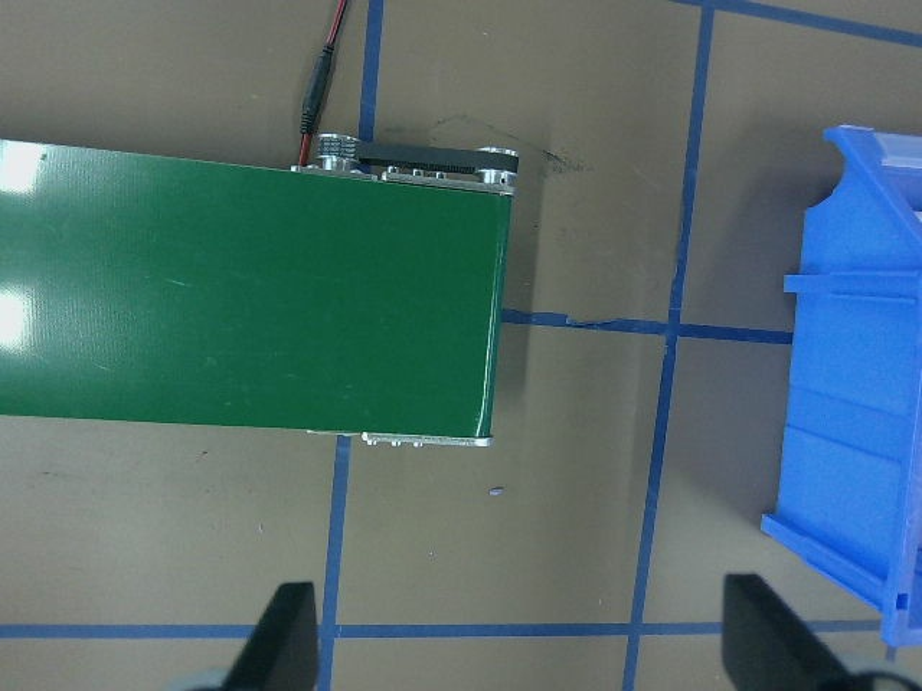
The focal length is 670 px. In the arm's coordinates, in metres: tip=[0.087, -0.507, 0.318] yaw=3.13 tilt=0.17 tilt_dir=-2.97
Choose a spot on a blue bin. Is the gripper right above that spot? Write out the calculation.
Blue bin: pixel (850, 493)
Going straight down, the gripper lands at: (418, 418)
Gap right in the picture ≈ 0.293 m
Gap up in the picture ≈ -0.066 m
Picture right, in the arm's axes = (cos(yaw), sin(yaw)) = (cos(3.13), sin(3.13)) = (-1.000, 0.012)
Picture up, in the arm's axes = (-sin(yaw), cos(yaw)) = (-0.012, -1.000)
Move = gap right × picture right + gap up × picture up = 0.293 × (-1.000, 0.012) + (-0.066) × (-0.012, -1.000) = (-0.292, 0.070) m
Goal = tip + move = (0.087, -0.507) + (-0.292, 0.070) = (-0.205, -0.437) m
Distance to move = √((-0.292)² + 0.070²) = 0.300 m
Lined up (within 0.02 m)? 0.300 ≥ 0.02, so no
